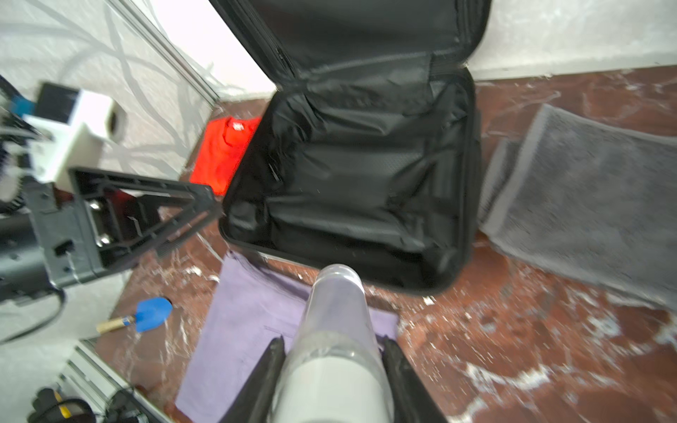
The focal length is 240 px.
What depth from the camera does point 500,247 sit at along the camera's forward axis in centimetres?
31.1

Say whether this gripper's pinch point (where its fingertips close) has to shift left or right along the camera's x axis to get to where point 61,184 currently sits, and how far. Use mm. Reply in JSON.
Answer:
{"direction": "left", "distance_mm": 177}

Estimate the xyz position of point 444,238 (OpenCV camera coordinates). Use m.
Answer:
(0.146, 0.030, 0.302)

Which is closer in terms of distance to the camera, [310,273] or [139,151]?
[310,273]

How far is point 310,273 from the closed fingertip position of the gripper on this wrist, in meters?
0.35

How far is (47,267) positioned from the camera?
5.60 inches

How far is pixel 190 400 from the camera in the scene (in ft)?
1.35

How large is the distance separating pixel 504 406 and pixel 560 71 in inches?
19.40

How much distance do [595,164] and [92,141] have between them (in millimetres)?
546

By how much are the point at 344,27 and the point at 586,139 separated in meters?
0.37

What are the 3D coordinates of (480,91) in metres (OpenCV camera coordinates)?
(0.280, -0.212, 0.442)

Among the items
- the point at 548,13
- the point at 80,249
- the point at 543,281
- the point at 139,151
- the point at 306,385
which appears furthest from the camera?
the point at 139,151

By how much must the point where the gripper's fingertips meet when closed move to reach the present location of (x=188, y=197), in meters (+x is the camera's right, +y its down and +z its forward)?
(-0.107, -0.062, 0.090)

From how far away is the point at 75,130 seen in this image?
0.585ft

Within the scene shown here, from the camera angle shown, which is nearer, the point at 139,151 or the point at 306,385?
the point at 306,385

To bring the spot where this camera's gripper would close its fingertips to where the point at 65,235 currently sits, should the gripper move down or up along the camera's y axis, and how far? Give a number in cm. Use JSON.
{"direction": "up", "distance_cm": 3.8}

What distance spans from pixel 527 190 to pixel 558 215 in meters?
0.04

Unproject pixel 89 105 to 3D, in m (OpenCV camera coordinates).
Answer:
(-0.189, -0.080, 0.188)

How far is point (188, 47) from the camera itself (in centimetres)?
66.0

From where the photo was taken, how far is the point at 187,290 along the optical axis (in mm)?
530

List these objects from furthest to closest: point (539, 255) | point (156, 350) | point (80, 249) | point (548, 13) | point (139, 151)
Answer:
1. point (139, 151)
2. point (156, 350)
3. point (548, 13)
4. point (539, 255)
5. point (80, 249)

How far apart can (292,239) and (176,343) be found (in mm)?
322

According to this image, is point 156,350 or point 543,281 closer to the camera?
point 543,281

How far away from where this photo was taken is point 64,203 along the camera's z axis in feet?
0.49

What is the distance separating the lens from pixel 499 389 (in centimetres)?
29.1

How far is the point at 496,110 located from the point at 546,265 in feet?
0.87

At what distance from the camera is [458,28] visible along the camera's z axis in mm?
324
